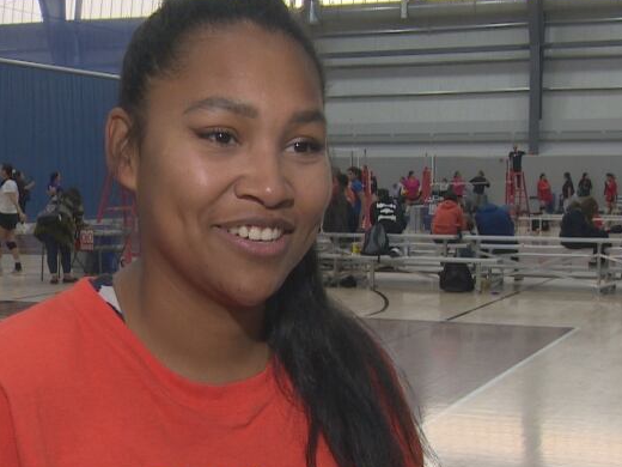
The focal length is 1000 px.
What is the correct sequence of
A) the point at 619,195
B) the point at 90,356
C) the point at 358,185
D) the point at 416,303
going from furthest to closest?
the point at 619,195, the point at 358,185, the point at 416,303, the point at 90,356

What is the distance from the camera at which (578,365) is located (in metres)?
8.04

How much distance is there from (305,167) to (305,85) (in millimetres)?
110

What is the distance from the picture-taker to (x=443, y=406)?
21.4 feet

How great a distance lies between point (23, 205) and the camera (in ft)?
71.7

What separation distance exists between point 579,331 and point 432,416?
410 cm

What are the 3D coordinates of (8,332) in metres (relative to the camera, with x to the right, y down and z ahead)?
(-0.36, 0.12, 1.16)

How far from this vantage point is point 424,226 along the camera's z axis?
23511mm

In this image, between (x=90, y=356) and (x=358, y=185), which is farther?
(x=358, y=185)

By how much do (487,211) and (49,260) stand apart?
6.30 m

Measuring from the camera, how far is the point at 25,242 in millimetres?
21124

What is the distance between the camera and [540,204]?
106 ft

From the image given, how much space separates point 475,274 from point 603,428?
7817mm

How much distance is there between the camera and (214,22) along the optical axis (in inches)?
50.8

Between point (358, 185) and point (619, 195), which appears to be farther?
point (619, 195)

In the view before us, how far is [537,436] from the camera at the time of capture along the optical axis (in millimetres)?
5781

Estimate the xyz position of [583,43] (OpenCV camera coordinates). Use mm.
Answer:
(8746, -6100, 32441)

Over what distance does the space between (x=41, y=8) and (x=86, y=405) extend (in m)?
22.9

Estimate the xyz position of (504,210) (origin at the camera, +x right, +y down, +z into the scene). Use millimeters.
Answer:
(2798, -338, 14573)

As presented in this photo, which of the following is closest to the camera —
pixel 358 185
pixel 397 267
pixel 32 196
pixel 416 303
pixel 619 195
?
pixel 416 303

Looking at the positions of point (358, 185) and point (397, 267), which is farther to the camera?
point (358, 185)

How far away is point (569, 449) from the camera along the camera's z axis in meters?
5.52

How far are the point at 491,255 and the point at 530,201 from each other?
66.7 ft
